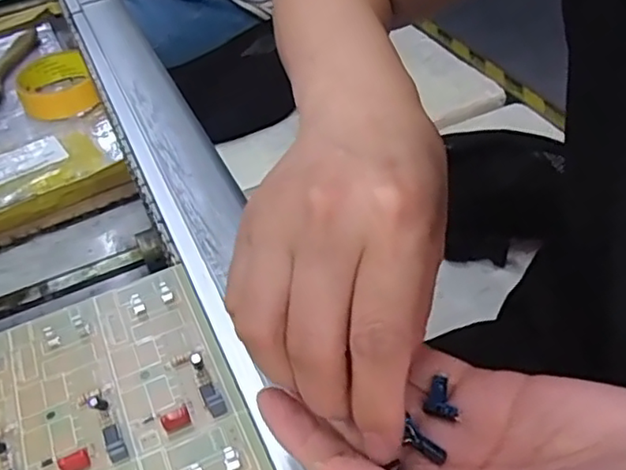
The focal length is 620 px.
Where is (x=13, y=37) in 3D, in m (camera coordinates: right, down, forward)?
(-0.349, -0.230, 0.687)

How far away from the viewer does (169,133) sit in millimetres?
398

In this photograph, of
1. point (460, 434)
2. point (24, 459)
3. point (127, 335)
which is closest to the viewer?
point (460, 434)

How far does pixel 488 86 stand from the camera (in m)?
0.830

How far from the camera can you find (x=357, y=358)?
191mm

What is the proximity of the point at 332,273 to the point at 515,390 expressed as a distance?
7.9 cm

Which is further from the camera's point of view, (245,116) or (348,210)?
(245,116)

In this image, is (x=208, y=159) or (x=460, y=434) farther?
(x=208, y=159)

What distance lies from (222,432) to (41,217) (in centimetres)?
32.1

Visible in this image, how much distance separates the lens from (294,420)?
0.223 metres

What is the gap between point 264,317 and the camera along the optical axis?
0.202m

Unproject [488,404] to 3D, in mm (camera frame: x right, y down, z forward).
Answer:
(59, 57, 219)

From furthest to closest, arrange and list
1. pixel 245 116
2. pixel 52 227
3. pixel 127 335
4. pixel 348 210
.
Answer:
pixel 245 116
pixel 52 227
pixel 127 335
pixel 348 210

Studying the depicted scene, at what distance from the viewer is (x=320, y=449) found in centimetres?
21.9

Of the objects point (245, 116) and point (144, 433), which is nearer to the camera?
point (144, 433)

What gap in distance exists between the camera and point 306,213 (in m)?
0.199

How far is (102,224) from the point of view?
509mm

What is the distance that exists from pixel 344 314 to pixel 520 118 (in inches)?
26.75

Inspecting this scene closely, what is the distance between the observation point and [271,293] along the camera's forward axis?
0.202 m

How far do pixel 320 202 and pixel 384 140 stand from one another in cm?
4.0

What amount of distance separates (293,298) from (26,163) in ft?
1.371

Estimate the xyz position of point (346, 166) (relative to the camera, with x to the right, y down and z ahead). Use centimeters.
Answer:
(1.1, -2.3, 20.9)

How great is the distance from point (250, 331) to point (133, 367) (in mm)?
113
